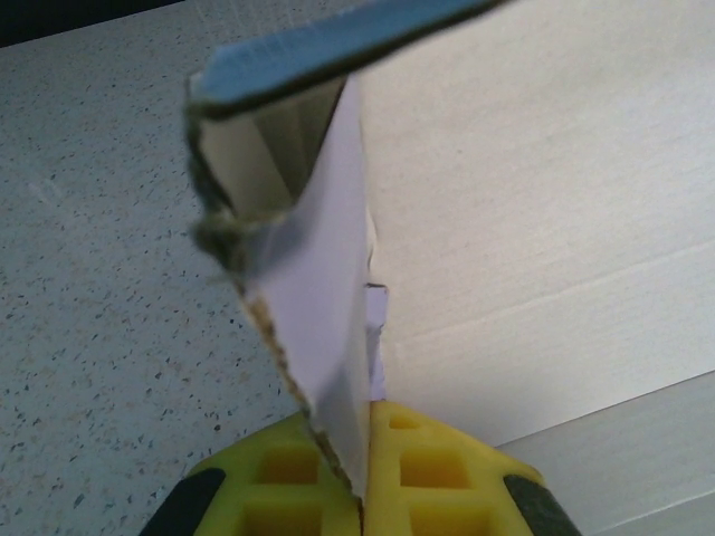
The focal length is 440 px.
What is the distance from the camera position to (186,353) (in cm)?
18.4

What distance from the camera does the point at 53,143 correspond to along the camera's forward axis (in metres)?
0.312

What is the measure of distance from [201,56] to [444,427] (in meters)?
0.362

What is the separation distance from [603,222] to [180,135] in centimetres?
27.5

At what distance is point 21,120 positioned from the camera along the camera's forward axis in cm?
34.5

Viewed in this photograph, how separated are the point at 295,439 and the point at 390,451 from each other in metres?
0.016

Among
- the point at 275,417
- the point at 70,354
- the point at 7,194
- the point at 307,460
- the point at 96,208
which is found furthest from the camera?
the point at 7,194

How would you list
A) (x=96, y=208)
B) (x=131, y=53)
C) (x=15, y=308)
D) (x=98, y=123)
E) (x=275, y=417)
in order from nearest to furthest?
(x=275, y=417) → (x=15, y=308) → (x=96, y=208) → (x=98, y=123) → (x=131, y=53)

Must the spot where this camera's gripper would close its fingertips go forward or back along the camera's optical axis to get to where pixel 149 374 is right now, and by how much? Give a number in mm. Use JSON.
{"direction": "forward", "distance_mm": 88}

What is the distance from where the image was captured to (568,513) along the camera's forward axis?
0.402 feet

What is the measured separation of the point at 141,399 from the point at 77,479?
0.034m

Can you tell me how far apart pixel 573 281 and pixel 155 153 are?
27.2 cm

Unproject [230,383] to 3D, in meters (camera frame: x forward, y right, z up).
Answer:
(0.171, -0.050, -0.046)

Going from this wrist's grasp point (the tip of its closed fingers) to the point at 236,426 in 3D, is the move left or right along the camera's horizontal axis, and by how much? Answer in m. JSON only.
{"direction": "left", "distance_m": 0.046}

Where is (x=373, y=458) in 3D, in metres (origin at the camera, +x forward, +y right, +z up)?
(0.067, 0.002, -0.029)

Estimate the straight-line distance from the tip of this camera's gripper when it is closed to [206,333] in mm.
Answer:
116

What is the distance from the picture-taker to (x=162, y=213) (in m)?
0.240

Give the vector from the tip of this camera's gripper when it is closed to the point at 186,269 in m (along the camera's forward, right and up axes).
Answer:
(0.119, -0.085, 0.033)

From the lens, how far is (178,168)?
0.263 m

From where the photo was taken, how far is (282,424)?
7.8 cm

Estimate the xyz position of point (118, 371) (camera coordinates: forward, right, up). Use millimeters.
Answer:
(185, -102, -44)

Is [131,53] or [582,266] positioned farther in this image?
[131,53]

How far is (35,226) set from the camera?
0.846 feet

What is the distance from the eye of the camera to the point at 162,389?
0.175m

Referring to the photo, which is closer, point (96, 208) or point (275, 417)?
point (275, 417)

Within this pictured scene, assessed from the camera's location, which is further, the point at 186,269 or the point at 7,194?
the point at 7,194

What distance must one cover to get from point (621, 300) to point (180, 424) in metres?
0.154
